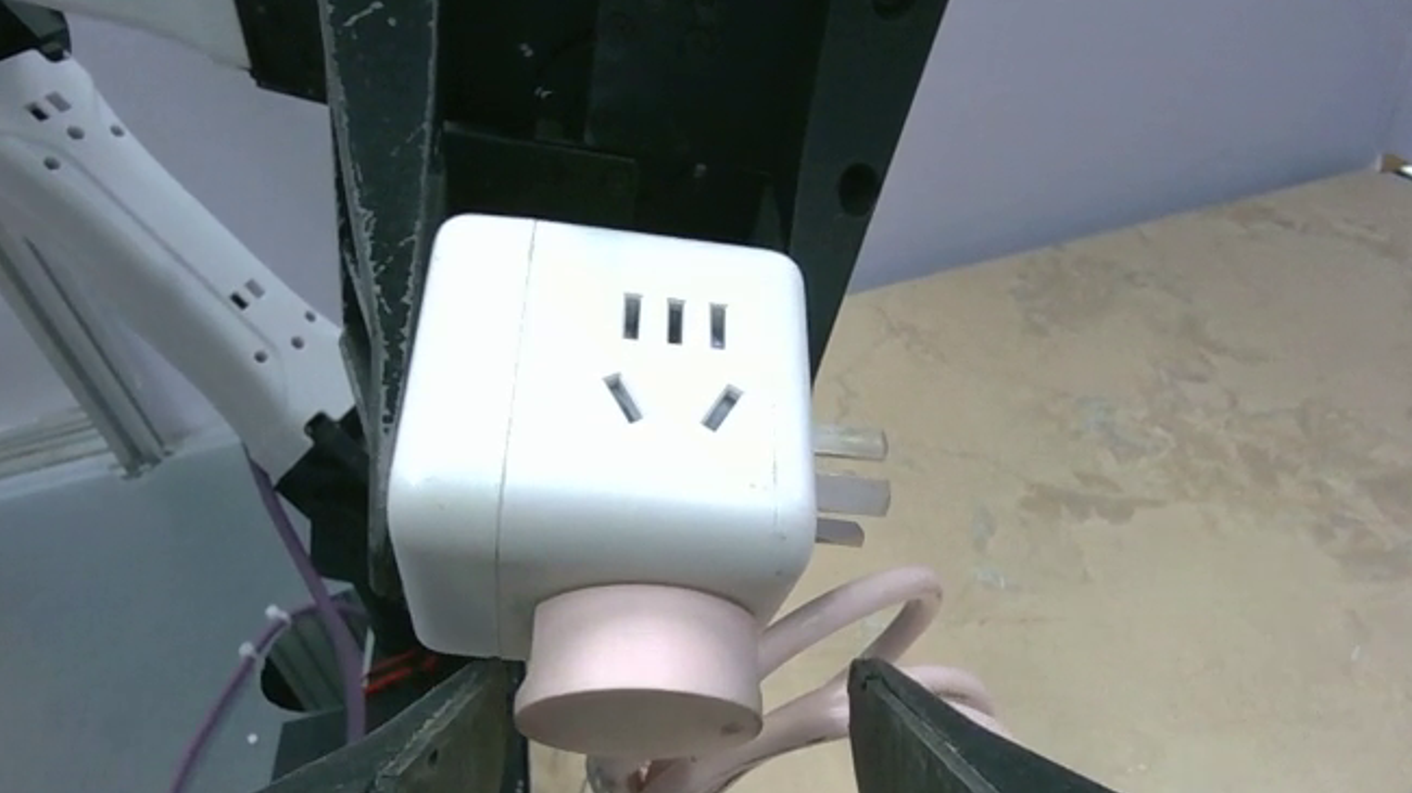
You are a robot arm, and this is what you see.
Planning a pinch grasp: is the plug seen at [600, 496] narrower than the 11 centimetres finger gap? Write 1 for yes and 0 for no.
1
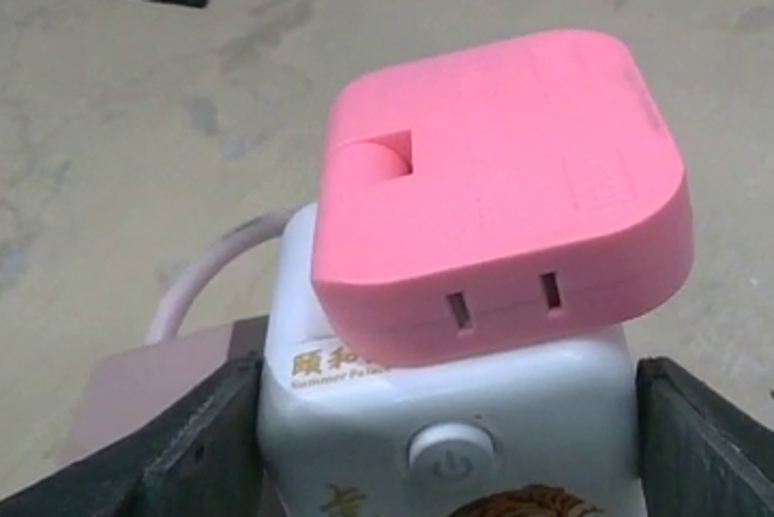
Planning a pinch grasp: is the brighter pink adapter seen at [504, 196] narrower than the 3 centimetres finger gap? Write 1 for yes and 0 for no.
0
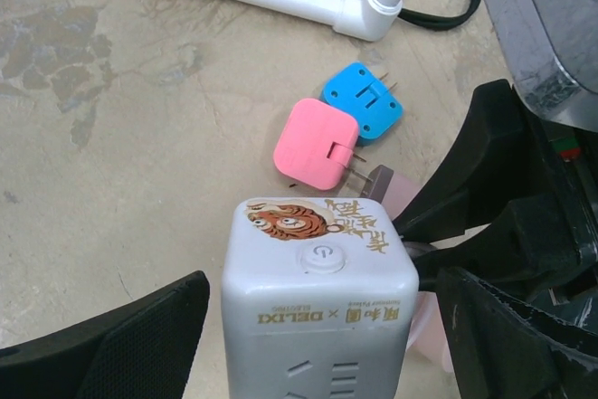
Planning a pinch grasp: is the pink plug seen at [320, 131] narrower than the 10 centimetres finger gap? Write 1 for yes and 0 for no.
1
